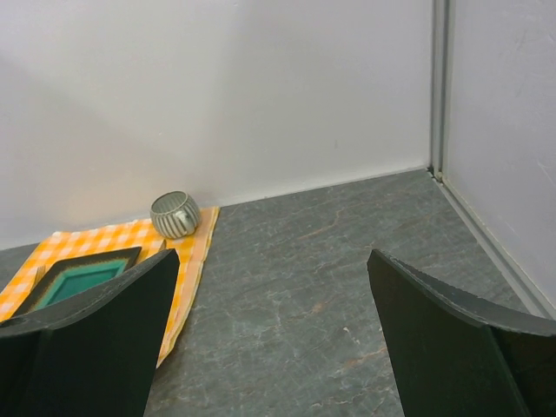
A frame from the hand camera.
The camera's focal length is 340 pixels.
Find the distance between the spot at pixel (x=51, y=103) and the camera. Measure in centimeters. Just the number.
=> 70.3
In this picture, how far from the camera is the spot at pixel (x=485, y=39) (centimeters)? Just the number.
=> 50.7
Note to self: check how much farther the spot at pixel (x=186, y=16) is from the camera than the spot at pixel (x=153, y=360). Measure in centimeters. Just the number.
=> 49.3
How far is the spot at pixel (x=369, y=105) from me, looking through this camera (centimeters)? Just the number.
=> 70.4
